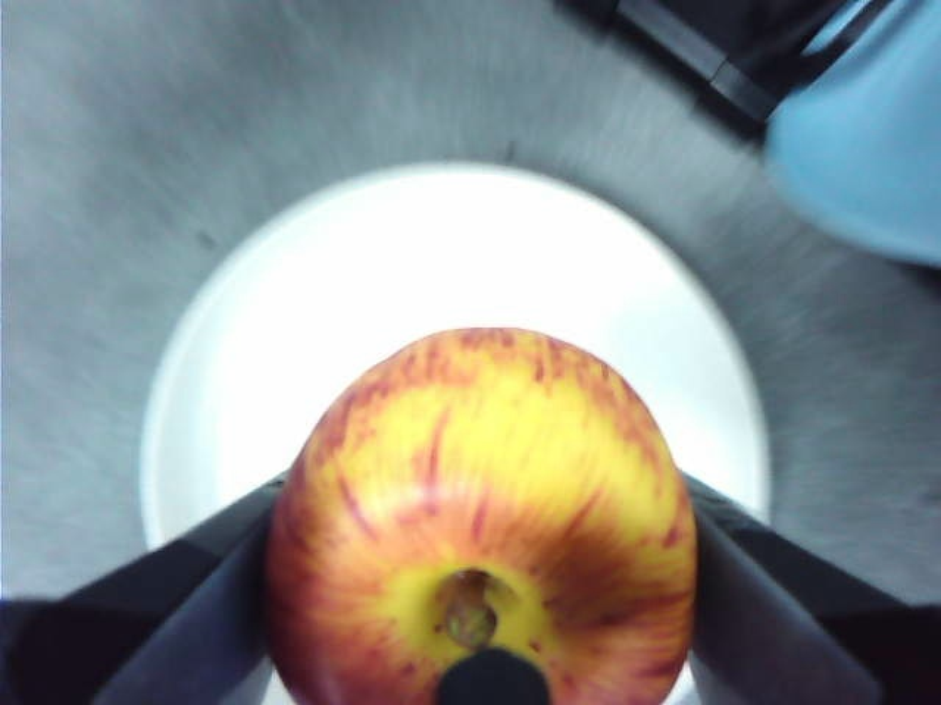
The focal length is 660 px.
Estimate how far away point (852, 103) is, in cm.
16.5
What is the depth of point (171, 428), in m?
0.227
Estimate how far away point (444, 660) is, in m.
0.089
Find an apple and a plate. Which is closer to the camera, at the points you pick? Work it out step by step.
Apple: at (485, 498), depth ≈ 8.2 cm
Plate: at (397, 256), depth ≈ 23.9 cm
Compare the depths: 8.2 < 23.9
Answer: apple
